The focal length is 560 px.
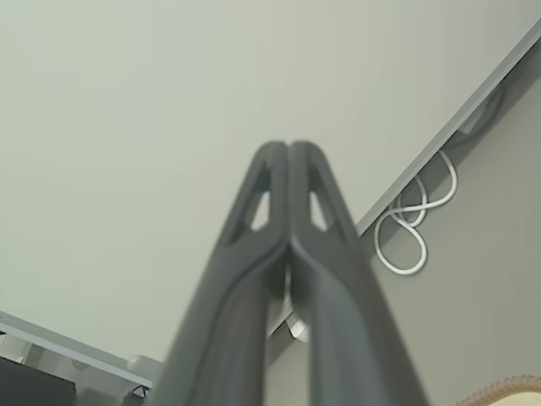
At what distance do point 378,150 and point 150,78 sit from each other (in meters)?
0.348

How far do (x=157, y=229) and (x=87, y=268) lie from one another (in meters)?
0.139

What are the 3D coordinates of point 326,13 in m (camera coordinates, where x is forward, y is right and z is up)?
(0.699, 0.072, 0.249)

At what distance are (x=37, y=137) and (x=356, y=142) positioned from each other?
456 millimetres

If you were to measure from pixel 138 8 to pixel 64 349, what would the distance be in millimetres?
649

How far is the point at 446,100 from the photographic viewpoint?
78.5cm

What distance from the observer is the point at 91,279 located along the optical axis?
0.947m

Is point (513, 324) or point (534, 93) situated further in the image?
point (534, 93)

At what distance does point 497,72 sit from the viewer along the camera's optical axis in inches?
30.04

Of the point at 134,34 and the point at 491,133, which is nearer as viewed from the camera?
the point at 134,34

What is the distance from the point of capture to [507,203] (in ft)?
2.472

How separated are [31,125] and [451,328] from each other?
2.090 ft

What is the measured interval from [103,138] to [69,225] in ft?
0.546

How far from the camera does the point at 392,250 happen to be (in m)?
0.933

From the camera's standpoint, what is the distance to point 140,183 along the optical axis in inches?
33.01

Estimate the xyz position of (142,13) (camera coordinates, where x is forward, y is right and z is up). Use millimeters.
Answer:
(688, -164, 242)

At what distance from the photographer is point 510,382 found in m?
0.456

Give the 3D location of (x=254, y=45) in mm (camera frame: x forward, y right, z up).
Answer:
(721, -22, 210)

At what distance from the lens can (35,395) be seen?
2.059 m

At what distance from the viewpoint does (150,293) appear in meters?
0.970
